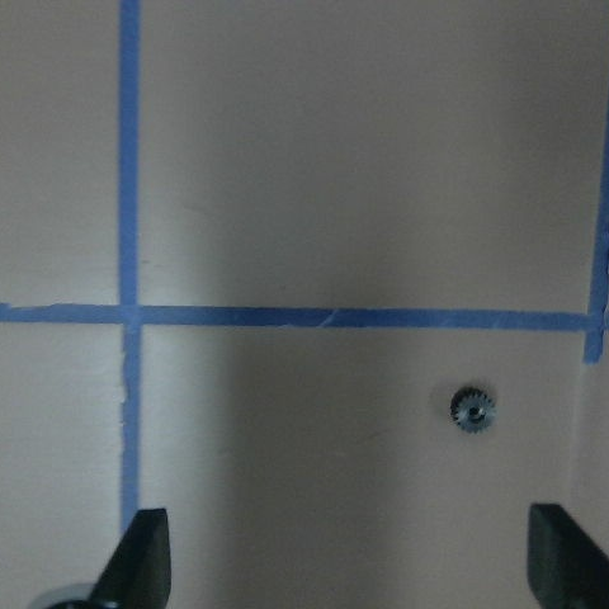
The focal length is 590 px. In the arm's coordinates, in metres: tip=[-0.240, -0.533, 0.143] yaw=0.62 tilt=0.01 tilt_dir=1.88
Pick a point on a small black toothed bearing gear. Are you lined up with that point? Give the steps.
Small black toothed bearing gear: pixel (471, 405)
Where the gripper would land: (323, 386)
Offset right in the image: about 0.076 m
Offset up in the image: about -0.012 m
Image right, in the arm's axes = (cos(yaw), sin(yaw)) = (cos(0.62), sin(0.62)) = (0.814, 0.581)
Image up, in the arm's axes = (-sin(yaw), cos(yaw)) = (-0.581, 0.814)
Move = offset right * image right + offset up * image up = 0.076 * (0.814, 0.581) + (-0.012) * (-0.581, 0.814) = (0.069, 0.034) m
Goal = tip + move = (-0.240, -0.533) + (0.069, 0.034) = (-0.171, -0.499) m
Distance to move = sqrt(0.069^2 + 0.034^2) = 0.077 m
Lined up (within 0.02 m)? 0.077 >= 0.02, so no
